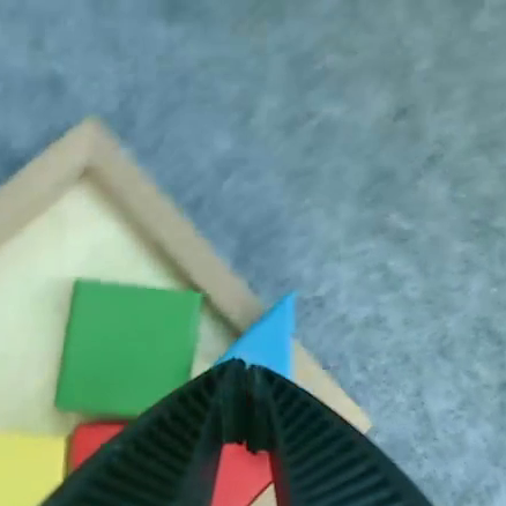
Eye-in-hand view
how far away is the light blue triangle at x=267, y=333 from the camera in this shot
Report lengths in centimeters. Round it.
About 14 cm.

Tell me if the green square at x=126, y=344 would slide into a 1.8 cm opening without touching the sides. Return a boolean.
False

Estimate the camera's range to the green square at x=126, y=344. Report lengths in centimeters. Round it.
About 14 cm.

